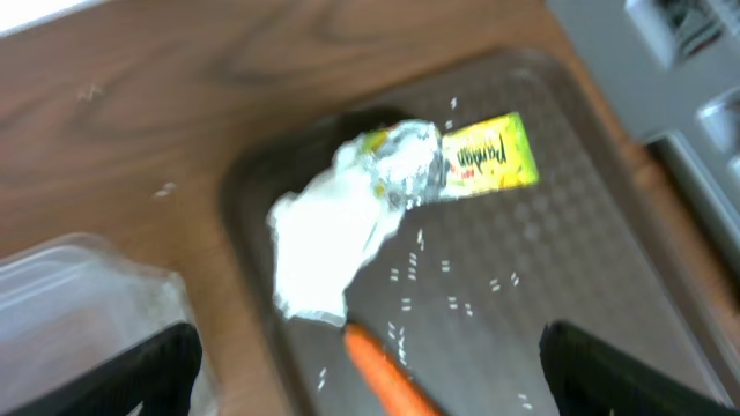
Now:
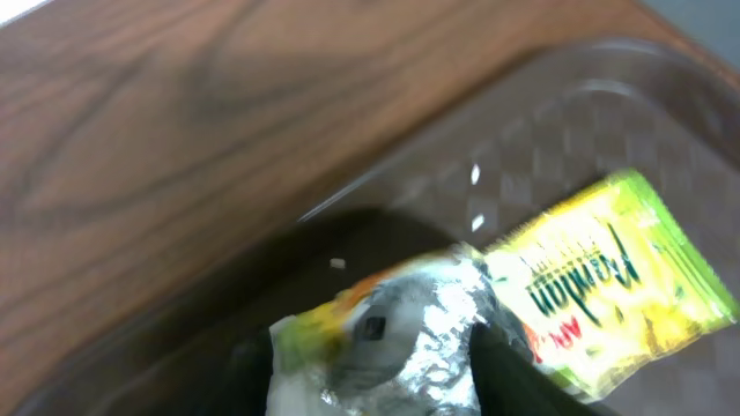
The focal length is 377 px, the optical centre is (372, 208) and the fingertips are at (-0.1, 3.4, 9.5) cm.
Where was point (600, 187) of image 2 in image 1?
[501, 118]
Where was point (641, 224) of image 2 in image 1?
[513, 138]
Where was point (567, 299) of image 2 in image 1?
[472, 162]
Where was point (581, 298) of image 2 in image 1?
[478, 163]
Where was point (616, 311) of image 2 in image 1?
[491, 170]
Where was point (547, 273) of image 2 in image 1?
[468, 151]
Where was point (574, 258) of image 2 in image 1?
[481, 147]
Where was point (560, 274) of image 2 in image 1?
[473, 152]
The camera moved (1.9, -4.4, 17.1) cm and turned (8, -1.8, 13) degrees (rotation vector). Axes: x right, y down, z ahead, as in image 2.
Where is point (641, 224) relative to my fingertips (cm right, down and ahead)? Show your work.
Same point in image 1: (513, 138)
Lens distortion: small
With the camera's turn undone = (513, 138) rotated by (-8, 1.8, -13) degrees = (510, 160)
Shift in x = 510 - 641 = -131 px
Pixels from centre = 510 - 372 = 138 px
Depth = (focal length * move right - pixels from centre * move ahead) / shift = (377 * 1.9 - 138 * 17.1) / (-131) = (716.3 - 2359.8) / (-131) = -1643.5 / (-131) = 12.5 cm
Right of the camera = (x - centre x) * depth / focal length = (641 - 372) * 12.5 / 377 = 8.9 cm
Down from the camera = (y - centre y) * depth / focal length = (224 - 208) * 12.5 / 377 = 0.5 cm
From the fingertips = (right, down, depth) - fingertips = (8.9, 0.5, 12.5) - (-0.1, 3.4, 9.5) = (9.0, -2.9, 3.0) cm
Between the fingers? no
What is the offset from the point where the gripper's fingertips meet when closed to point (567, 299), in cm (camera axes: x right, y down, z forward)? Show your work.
Same point in image 1: (472, 162)
Lens distortion: small
With the camera's turn undone = (472, 162) rotated by (-8, 1.8, -13) degrees = (477, 192)
Shift in y = 192 - 299 = -107 px
Pixels from centre = 192 - 208 = -16 px
Depth = (focal length * move down - pixels from centre * move ahead) / shift = (377 * (-4.4) - (-16) * 17.1) / (-107) = (-1658.8 - (-273.6)) / (-107) = -1385.2 / (-107) = 12.9 cm
Right of the camera = (x - centre x) * depth / focal length = (567 - 372) * 12.9 / 377 = 6.7 cm
Down from the camera = (y - centre y) * depth / focal length = (299 - 208) * 12.9 / 377 = 3.1 cm
From the fingertips = (right, down, depth) - fingertips = (6.7, 3.1, 12.9) - (-0.1, 3.4, 9.5) = (6.8, -0.3, 3.4) cm
Between the fingers? no
